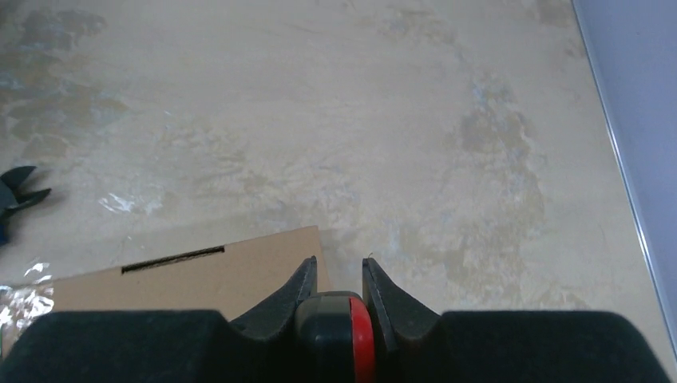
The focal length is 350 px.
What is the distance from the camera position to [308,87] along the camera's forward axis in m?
0.320

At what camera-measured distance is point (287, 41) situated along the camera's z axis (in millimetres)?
326

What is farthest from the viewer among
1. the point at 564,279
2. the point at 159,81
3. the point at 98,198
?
the point at 564,279

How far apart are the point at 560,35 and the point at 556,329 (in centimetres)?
47.5

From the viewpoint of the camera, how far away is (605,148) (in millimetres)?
375

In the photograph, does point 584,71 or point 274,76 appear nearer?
point 274,76

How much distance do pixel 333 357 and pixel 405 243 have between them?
23.5cm

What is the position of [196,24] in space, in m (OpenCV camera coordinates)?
(-0.135, -0.156, 0.312)

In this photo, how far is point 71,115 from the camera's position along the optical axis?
27.4cm

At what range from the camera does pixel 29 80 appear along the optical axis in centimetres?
27.4

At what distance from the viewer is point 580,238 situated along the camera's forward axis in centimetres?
34.4

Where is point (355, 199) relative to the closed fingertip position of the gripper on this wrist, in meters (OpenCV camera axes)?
(0.011, -0.024, 0.158)

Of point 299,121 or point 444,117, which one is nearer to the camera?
point 299,121

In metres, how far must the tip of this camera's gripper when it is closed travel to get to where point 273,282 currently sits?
0.138

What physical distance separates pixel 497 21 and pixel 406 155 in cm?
20.3

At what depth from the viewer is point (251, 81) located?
1.019ft

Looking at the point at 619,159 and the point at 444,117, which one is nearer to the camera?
the point at 444,117

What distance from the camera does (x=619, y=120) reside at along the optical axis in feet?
1.289

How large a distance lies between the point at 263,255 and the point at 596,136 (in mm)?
374

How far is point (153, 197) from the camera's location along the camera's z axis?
273 mm

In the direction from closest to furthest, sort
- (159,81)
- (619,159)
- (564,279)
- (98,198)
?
(98,198) < (159,81) < (564,279) < (619,159)

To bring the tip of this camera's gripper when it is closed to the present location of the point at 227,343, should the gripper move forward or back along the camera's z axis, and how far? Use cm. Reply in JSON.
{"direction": "back", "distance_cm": 10.6}

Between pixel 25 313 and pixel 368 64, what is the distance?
13.37 inches

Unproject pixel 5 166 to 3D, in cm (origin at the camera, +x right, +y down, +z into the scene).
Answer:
(-25.5, -2.3, 25.7)

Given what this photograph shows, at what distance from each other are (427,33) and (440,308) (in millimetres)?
274

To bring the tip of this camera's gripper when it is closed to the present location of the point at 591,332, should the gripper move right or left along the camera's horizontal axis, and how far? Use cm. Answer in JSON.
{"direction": "right", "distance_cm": 2.6}

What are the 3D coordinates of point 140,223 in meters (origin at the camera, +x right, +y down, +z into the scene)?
(-0.159, 0.021, 0.268)
